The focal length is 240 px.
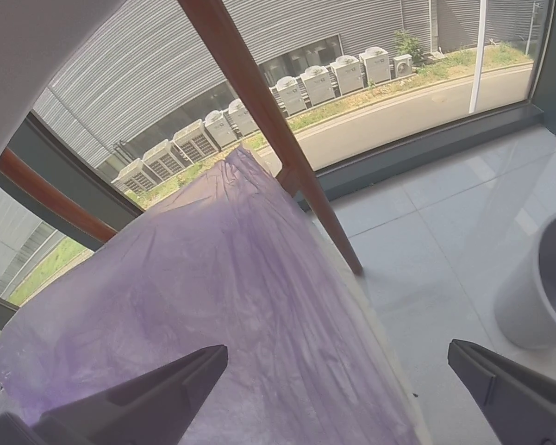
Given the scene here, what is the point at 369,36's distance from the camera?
0.434 m

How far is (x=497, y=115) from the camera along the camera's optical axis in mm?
546

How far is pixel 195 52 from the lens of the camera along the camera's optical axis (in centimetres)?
43.6

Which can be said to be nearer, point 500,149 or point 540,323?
point 540,323

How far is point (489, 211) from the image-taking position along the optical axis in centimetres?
47.0

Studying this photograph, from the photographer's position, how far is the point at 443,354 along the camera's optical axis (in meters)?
0.376

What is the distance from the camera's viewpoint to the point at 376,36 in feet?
1.419

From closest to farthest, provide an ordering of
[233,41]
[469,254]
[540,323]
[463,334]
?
[233,41] → [540,323] → [463,334] → [469,254]

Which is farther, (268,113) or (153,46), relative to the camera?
(153,46)

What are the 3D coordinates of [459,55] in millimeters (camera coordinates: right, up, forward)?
(466, 468, 450)

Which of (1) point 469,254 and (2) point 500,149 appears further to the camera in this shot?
(2) point 500,149

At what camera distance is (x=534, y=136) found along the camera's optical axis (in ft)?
1.617

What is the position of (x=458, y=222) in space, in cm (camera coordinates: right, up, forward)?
(45.4, 0.3, 50.0)

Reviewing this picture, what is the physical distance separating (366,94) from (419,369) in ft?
2.192

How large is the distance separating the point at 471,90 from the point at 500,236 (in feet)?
1.538

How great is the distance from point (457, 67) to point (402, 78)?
181mm

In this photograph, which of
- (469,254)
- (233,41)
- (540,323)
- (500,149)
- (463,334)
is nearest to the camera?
(233,41)

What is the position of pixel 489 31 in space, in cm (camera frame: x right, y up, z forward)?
(53.3, 53.8, 37.8)

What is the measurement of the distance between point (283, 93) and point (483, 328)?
2.298 feet

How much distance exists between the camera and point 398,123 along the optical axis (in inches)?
24.63

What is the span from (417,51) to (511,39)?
1.127 feet

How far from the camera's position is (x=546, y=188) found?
410mm

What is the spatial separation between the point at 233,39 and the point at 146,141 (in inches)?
20.72
